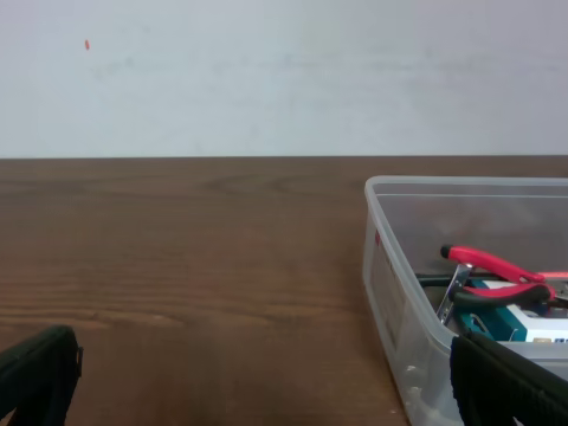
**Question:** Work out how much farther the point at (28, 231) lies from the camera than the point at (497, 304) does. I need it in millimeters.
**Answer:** 122mm

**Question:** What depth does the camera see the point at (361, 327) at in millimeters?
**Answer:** 321mm

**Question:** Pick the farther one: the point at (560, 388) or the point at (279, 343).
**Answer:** the point at (279, 343)

